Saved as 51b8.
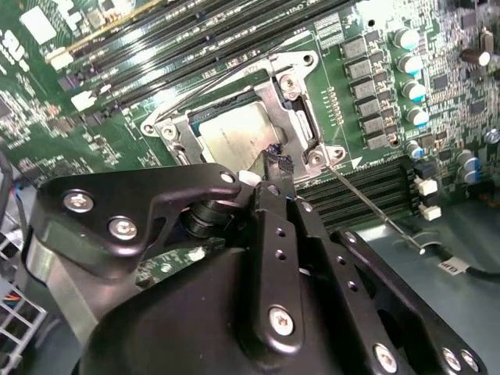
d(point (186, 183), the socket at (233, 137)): 76 millimetres
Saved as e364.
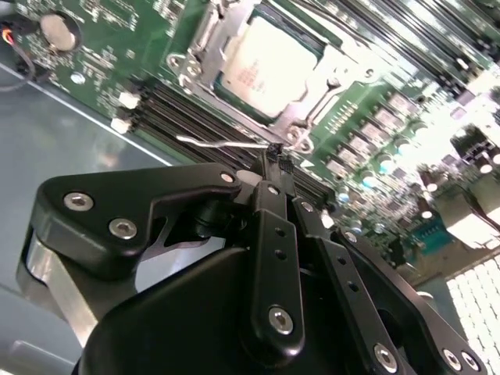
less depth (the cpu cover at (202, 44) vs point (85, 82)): The cpu cover at (202, 44)
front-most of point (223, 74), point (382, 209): Point (223, 74)
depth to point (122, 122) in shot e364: 193 millimetres
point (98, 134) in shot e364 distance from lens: 203 millimetres
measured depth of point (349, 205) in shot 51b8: 197 millimetres
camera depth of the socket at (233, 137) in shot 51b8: 169 millimetres
